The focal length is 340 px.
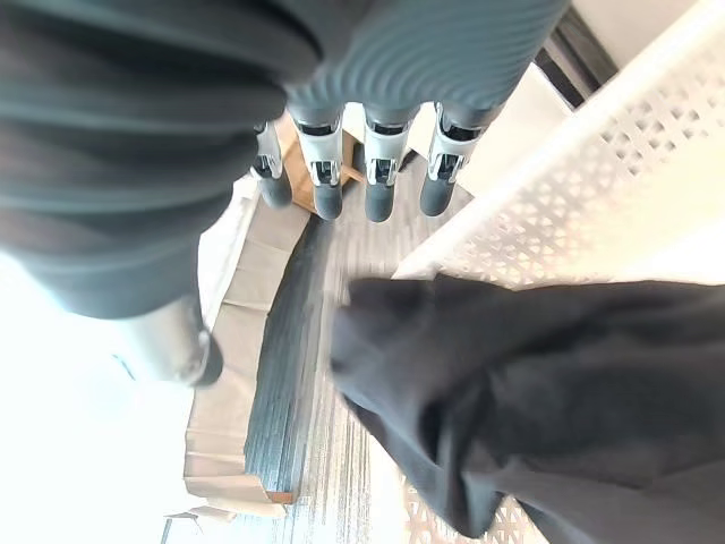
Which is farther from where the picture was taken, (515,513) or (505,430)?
(515,513)

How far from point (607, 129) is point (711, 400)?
146 millimetres

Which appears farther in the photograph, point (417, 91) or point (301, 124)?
point (301, 124)

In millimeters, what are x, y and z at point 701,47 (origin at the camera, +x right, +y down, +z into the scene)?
(165, -113, 155)

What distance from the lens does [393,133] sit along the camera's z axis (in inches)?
5.84

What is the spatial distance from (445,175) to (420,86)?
0.08m

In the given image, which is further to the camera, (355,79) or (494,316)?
(494,316)

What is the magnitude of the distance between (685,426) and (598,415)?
1.11 inches

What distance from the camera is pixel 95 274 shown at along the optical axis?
0.06 m

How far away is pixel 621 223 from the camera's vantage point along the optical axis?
23.6cm

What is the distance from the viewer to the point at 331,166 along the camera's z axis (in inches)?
6.61

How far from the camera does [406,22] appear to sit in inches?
2.61

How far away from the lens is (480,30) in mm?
71

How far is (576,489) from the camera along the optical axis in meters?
0.13

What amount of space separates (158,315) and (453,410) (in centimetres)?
12.3

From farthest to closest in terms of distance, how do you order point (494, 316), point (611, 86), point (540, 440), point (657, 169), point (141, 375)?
point (657, 169)
point (611, 86)
point (494, 316)
point (540, 440)
point (141, 375)

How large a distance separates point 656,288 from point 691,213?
137mm

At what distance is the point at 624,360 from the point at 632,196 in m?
0.14

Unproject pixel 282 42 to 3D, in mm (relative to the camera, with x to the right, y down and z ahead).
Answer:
(-10, -35, 50)

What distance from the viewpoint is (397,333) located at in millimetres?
178

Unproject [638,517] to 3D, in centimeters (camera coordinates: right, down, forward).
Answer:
(10.0, 8.2, 11.8)

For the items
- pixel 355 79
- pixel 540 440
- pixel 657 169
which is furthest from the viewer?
pixel 657 169

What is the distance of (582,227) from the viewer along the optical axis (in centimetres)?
24.0
